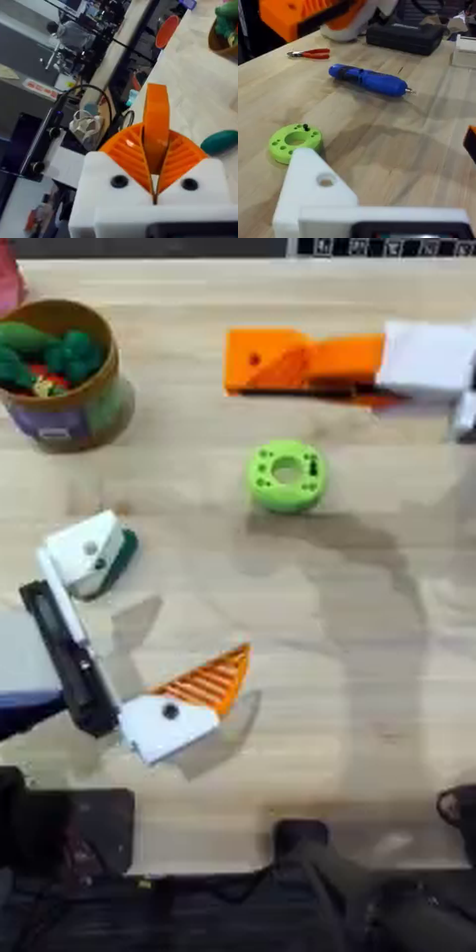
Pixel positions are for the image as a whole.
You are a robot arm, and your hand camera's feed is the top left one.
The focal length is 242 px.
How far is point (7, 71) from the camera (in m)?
3.17
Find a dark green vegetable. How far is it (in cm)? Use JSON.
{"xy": [222, 140], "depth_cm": 43.4}
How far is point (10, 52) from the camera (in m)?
3.56
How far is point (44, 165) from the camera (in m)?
0.41
